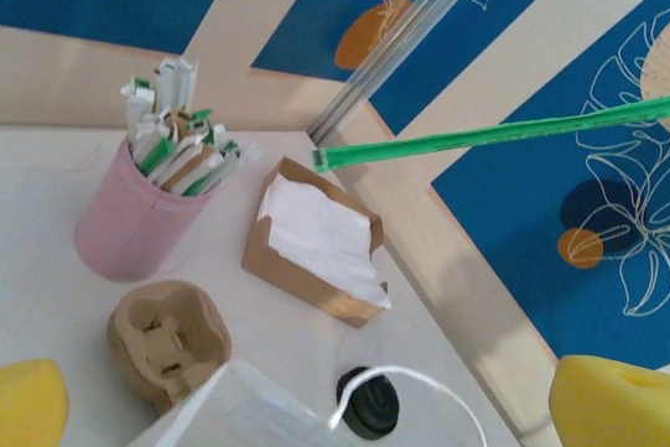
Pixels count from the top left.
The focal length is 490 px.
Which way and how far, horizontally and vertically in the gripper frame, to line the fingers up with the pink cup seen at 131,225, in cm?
left: 16.8 cm, then down: 15.6 cm
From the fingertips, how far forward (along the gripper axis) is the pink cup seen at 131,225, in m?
0.348 m
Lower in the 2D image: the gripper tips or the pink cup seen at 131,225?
the gripper tips
